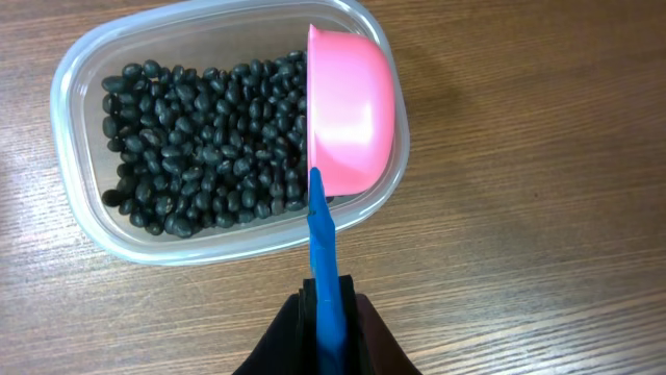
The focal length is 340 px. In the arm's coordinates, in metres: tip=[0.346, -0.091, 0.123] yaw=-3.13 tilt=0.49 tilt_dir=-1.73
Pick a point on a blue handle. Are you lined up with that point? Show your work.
Blue handle: at (331, 322)
Where the gripper would land: (328, 310)
Offset right in the picture ≈ -0.001 m
Offset up in the picture ≈ 0.004 m
Picture right, in the arm's axes = (cos(yaw), sin(yaw)) = (cos(-3.13), sin(-3.13)) = (-1.000, -0.012)
Picture up, in the arm's axes = (-sin(yaw), cos(yaw)) = (0.012, -1.000)
Move = offset right × picture right + offset up × picture up = -0.001 × (-1.000, -0.012) + 0.004 × (0.012, -1.000) = (0.001, -0.004) m
New position = tip + move = (0.346, -0.091) + (0.001, -0.004) = (0.347, -0.095) m
Distance to move = √(0.001² + (-0.004)²) = 0.004 m
Lined up (within 0.02 m)? 0.004 < 0.02, so yes
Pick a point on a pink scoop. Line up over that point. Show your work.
Pink scoop: at (350, 77)
Where the gripper would land: (328, 310)
Offset right in the picture ≈ 0.011 m
Offset up in the picture ≈ 0.080 m
Picture right, in the arm's axes = (cos(yaw), sin(yaw)) = (cos(-3.13), sin(-3.13)) = (-1.000, -0.012)
Picture up, in the arm's axes = (-sin(yaw), cos(yaw)) = (0.012, -1.000)
Move = offset right × picture right + offset up × picture up = 0.011 × (-1.000, -0.012) + 0.080 × (0.012, -1.000) = (-0.010, -0.080) m
New position = tip + move = (0.346, -0.091) + (-0.010, -0.080) = (0.336, -0.171) m
Distance to move = √((-0.010)² + (-0.080)²) = 0.081 m
Lined up before moving (within 0.02 m)? 0.081 ≥ 0.02, so no
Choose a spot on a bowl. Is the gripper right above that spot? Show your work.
Bowl: at (200, 34)
Where the gripper would land: (328, 310)
Offset right in the picture ≈ -0.059 m
Offset up in the picture ≈ 0.114 m
Picture right, in the arm's axes = (cos(yaw), sin(yaw)) = (cos(-3.13), sin(-3.13)) = (-1.000, -0.012)
Picture up, in the arm's axes = (-sin(yaw), cos(yaw)) = (0.012, -1.000)
Move = offset right × picture right + offset up × picture up = -0.059 × (-1.000, -0.012) + 0.114 × (0.012, -1.000) = (0.060, -0.113) m
New position = tip + move = (0.346, -0.091) + (0.060, -0.113) = (0.406, -0.204) m
Distance to move = √(0.060² + (-0.113)²) = 0.128 m
Lined up (within 0.02 m)? 0.128 ≥ 0.02, so no
